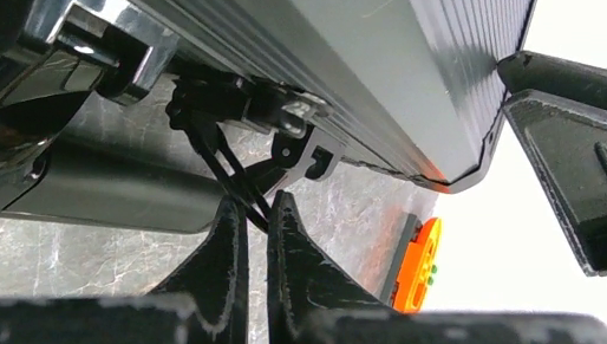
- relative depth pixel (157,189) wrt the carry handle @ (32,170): 0.04 metres
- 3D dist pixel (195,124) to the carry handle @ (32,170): 0.05 metres
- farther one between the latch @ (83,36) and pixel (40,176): Pixel (40,176)
